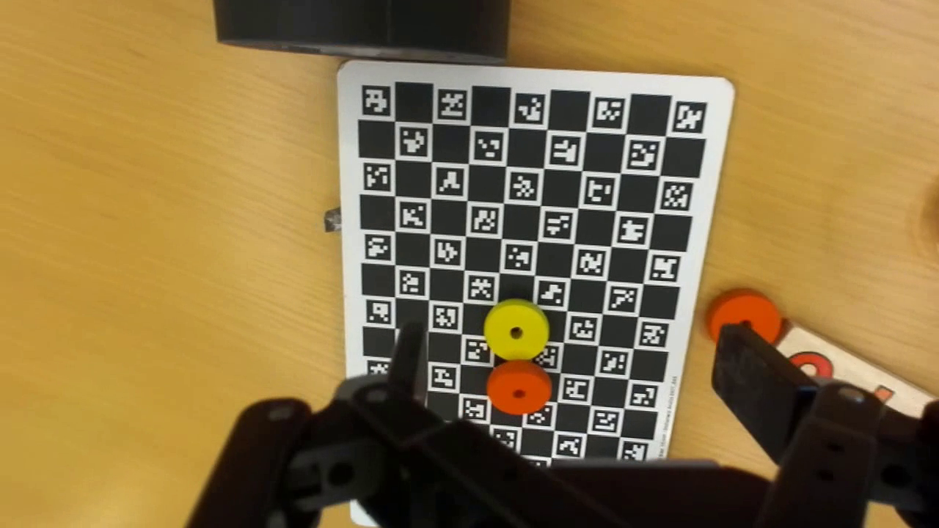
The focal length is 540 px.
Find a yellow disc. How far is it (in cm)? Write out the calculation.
Position in the image: (516, 321)
Edges: (484, 330), (548, 330)
Size in pixels = 548 - 484 = 64 px
Actual size ≈ 3.6 cm
Depth = focal length · actual size / size in pixels = 540 · 3.6 / 64 = 30.4 cm
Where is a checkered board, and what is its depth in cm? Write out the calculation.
Position in the image: (530, 174)
Edges: (343, 257), (699, 274)
Size in pixels = √((699 - 343)² + (274 - 257)²) = 356 px
Actual size ≈ 19.7 cm
Depth = focal length · actual size / size in pixels = 540 · 19.7 / 356 = 29.9 cm
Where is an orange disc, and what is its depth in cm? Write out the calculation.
Position in the image: (519, 382)
Edges: (487, 387), (551, 387)
Size in pixels = 551 - 487 = 64 px
Actual size ≈ 3.6 cm
Depth = focal length · actual size / size in pixels = 540 · 3.6 / 64 = 30.4 cm
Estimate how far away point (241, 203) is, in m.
0.330
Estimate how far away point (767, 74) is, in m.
0.263
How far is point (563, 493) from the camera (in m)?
0.078
